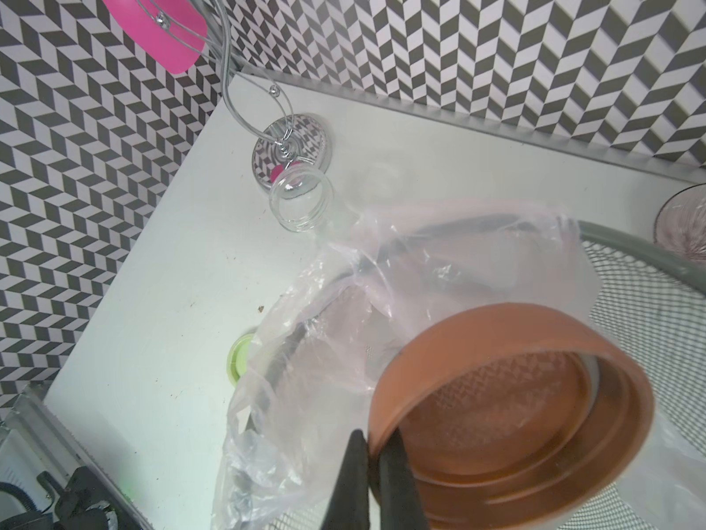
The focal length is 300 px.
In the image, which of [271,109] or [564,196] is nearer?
[564,196]

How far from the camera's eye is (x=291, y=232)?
48.7cm

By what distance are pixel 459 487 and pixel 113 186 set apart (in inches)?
26.59

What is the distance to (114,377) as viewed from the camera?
1.608 feet

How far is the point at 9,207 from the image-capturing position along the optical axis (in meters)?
0.44

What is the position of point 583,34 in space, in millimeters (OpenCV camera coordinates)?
(238, -222, 315)

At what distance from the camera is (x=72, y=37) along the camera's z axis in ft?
1.44

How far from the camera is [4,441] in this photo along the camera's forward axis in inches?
19.73

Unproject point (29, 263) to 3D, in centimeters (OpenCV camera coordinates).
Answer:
(-52.8, -0.2, 48.0)

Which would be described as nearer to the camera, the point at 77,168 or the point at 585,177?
the point at 585,177

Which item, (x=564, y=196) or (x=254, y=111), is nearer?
(x=564, y=196)

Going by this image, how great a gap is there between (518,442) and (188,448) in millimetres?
468

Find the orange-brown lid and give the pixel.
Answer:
(508, 394)

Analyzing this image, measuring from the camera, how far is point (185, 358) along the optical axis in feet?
1.53

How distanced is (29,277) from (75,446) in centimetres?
26.8

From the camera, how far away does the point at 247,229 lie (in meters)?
0.51

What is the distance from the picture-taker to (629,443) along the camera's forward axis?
0.327ft

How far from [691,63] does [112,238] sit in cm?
84.0
